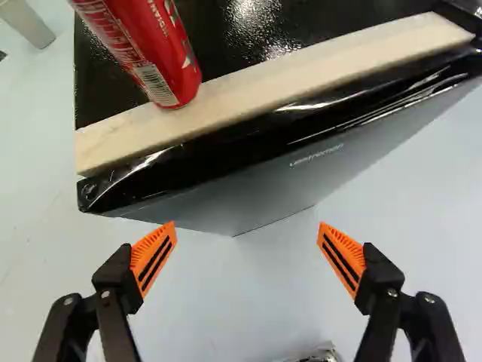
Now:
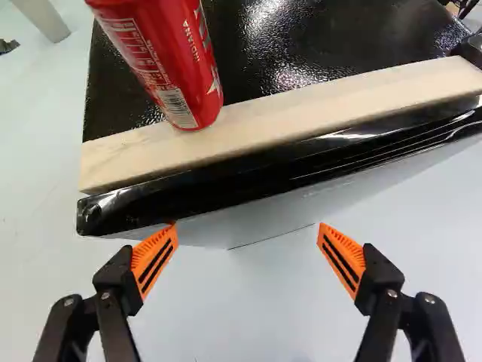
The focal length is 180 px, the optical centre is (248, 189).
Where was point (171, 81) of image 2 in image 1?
[145, 56]
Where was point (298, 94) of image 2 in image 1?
[274, 63]
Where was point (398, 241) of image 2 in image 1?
[400, 215]
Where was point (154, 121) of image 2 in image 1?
[138, 103]
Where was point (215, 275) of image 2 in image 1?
[223, 262]
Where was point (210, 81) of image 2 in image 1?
[183, 55]
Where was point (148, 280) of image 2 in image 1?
moved
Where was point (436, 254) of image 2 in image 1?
[439, 224]
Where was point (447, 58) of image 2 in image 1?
[421, 15]
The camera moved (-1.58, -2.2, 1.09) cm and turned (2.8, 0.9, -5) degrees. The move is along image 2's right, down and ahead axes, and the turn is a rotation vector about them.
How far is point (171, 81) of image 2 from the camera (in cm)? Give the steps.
Same point in image 1: (145, 56)
Lens distortion: small
Corrected for the turn = (145, 56) rotated by (-2.8, -0.9, 5) degrees = (156, 60)
Disparity in y = 60 − 81 = -21 px
Pixels from centre = 60 − 189 = -129 px
Depth = (focal length × move down − pixels from centre × move ahead) / disparity = (180 × (-2.2) − (-129) × 1.09) / (-21) = (-396 − (-140.61)) / (-21) = -255.39 / (-21) = 12.2 cm
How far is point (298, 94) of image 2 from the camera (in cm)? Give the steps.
Same point in image 1: (274, 63)
Lens distortion: small
Corrected for the turn = (274, 63) rotated by (-2.8, -0.9, 5) degrees = (280, 78)
Disparity in x = 280 − 298 = -18 px
Pixels from centre = 280 − 248 = 32 px
Depth = (focal length × move right − pixels from centre × move ahead) / disparity = (180 × (-1.58) − 32 × 1.09) / (-18) = (-284.4 − 34.88) / (-18) = -319.28 / (-18) = 17.7 cm
